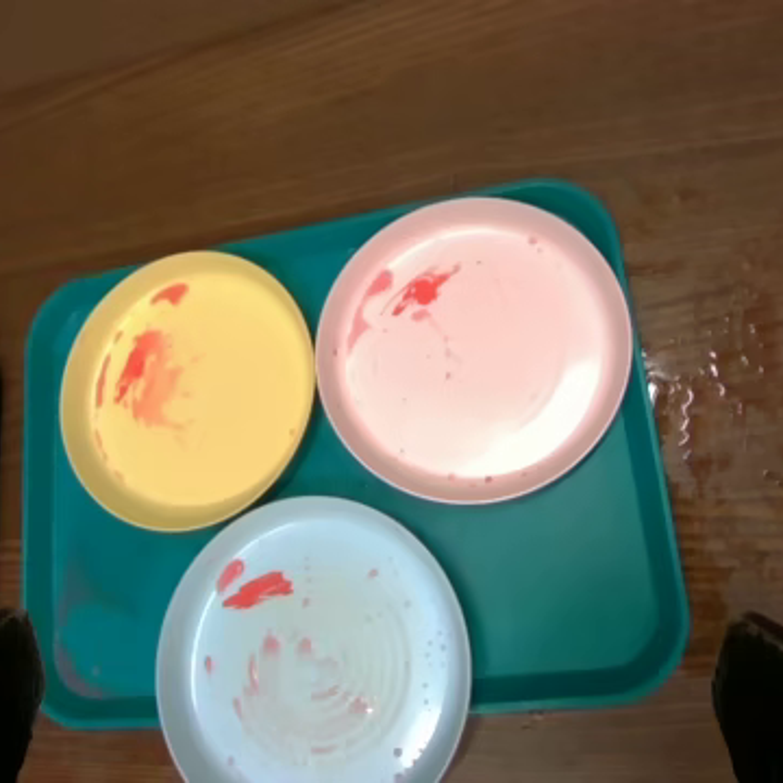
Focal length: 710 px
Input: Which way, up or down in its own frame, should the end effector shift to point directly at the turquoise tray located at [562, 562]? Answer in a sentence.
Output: To aim directly at the turquoise tray located at [562, 562], the end effector must shift, in its own frame, down.
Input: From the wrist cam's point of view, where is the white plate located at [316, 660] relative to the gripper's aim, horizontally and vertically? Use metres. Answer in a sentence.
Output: Move the gripper 0.035 meters to the left and 0.242 meters down.
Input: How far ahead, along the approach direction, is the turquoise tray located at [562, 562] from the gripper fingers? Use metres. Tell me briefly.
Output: Around 0.249 meters forward.
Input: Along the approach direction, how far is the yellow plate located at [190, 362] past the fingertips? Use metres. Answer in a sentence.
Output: The yellow plate located at [190, 362] is 0.372 meters ahead.
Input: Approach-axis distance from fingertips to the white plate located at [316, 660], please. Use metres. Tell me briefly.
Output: Looks like 0.235 meters.
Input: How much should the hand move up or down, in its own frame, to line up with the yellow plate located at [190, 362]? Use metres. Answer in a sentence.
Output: For the arm to point straight at the yellow plate located at [190, 362], its up/down shift in the tool frame is 0.112 meters down.
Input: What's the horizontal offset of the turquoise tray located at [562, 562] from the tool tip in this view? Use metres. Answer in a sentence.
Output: It comes to 0.104 meters to the right.
